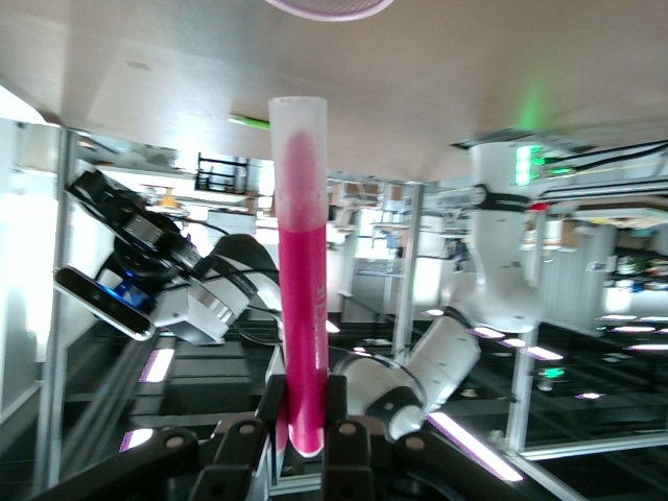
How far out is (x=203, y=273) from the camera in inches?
19.46

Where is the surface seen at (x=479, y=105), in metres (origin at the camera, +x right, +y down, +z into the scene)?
(0.232, -0.237, 0.652)

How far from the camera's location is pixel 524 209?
0.829 meters

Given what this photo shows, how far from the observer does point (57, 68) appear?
0.671m

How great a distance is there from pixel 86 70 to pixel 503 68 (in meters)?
0.655

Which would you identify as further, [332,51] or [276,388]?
[332,51]

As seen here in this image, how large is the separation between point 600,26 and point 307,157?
1.454ft

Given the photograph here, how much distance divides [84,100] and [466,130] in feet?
2.616

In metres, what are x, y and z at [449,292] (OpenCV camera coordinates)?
(0.251, 0.091, 0.900)

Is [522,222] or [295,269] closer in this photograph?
[295,269]

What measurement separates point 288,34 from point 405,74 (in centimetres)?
17.3

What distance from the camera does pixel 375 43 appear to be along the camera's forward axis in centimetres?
48.1

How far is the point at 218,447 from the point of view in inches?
4.36

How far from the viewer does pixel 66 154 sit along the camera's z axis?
114.4 cm

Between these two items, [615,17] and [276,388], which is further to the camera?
[615,17]

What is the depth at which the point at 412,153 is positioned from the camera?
3.428ft

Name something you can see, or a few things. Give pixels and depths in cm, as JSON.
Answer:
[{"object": "pen", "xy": [304, 262], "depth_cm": 12.2}]

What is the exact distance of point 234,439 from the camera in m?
0.113
